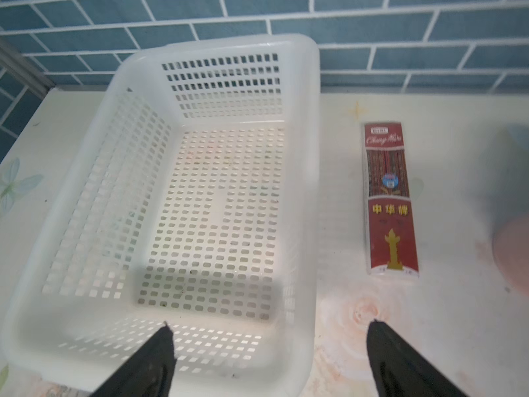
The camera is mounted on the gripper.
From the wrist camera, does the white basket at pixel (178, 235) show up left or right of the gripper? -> Left.
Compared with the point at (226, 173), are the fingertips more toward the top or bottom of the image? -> Bottom.
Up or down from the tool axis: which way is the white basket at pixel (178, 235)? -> Down.
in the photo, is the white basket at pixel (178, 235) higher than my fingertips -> Yes.
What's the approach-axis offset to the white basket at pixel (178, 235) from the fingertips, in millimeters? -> 195 millimeters.
